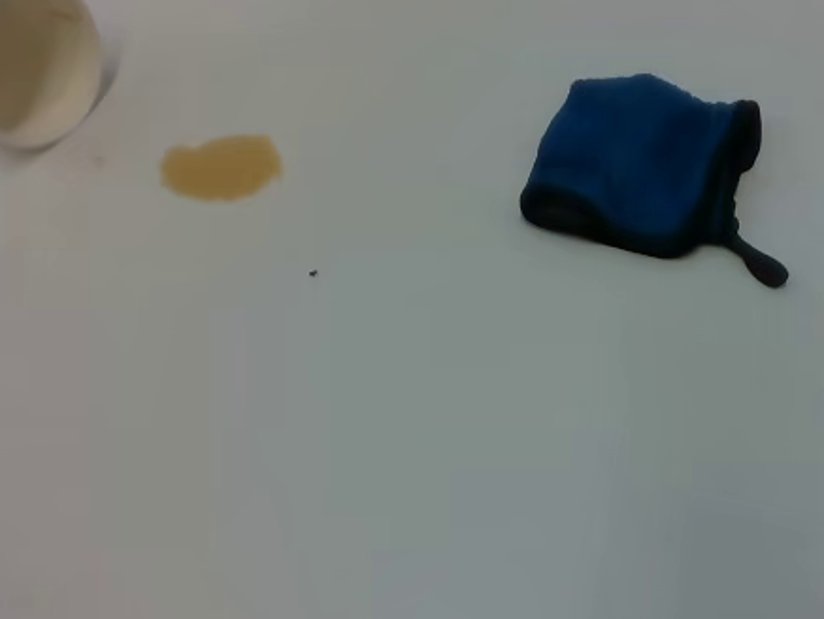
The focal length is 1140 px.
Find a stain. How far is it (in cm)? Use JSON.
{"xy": [229, 167], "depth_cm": 64.1}
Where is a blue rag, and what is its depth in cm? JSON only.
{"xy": [640, 163], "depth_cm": 62.5}
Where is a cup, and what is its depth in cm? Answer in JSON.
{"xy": [32, 31], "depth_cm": 65.1}
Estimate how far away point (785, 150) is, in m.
0.646
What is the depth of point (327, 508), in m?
0.523
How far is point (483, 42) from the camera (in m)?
0.698
